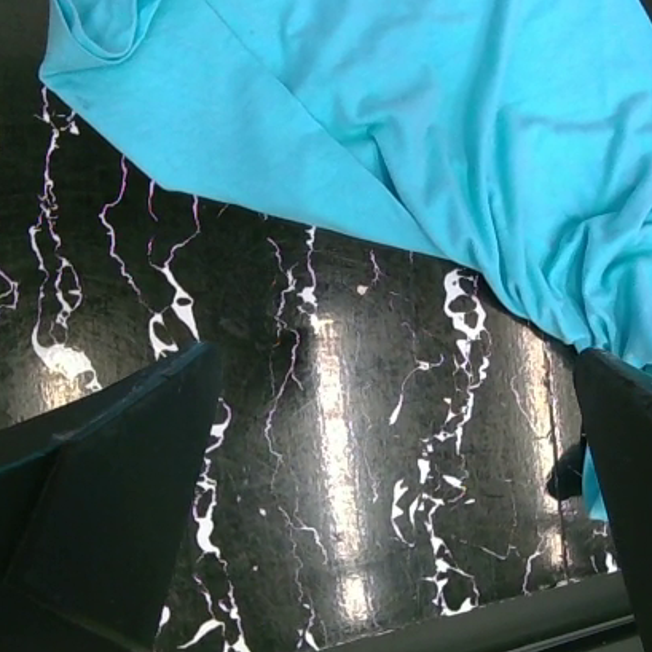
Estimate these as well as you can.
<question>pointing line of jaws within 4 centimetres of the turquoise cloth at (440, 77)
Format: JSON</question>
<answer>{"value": false}</answer>
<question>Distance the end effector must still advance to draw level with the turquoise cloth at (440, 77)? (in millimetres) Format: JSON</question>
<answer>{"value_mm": 252}</answer>
